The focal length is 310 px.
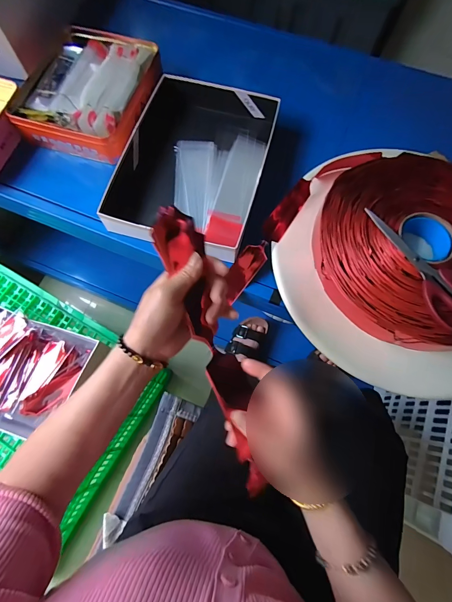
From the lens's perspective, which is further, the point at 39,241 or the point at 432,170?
the point at 39,241

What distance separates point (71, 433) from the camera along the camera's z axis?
302mm

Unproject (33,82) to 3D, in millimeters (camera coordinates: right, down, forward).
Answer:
(-344, -391, 550)

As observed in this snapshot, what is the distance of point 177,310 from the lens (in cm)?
29.8

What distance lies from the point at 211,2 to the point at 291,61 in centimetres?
71.8

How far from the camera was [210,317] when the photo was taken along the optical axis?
317 mm

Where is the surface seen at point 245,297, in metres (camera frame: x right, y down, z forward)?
(0.031, -0.006, 0.481)

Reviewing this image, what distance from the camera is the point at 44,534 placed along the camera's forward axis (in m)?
0.273

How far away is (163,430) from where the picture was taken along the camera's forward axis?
1.786 ft

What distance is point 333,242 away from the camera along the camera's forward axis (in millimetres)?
430

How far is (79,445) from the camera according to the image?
0.997 feet

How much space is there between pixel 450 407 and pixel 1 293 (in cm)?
100.1

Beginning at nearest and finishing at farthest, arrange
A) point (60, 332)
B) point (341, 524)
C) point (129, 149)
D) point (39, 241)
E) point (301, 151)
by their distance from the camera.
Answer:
point (341, 524)
point (129, 149)
point (301, 151)
point (60, 332)
point (39, 241)

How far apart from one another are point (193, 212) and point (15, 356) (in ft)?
1.439

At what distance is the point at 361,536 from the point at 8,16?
91.5cm

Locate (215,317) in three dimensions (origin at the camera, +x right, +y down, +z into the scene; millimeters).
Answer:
(-11, 17, 319)

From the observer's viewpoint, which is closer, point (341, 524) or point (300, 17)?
point (341, 524)

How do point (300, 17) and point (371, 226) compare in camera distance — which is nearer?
point (371, 226)

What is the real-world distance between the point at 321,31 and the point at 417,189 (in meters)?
0.994

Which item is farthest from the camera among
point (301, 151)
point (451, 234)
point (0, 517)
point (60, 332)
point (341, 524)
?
point (60, 332)

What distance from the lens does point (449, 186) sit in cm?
46.7

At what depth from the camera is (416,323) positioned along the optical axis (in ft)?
1.283

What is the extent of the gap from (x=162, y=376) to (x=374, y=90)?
915 mm
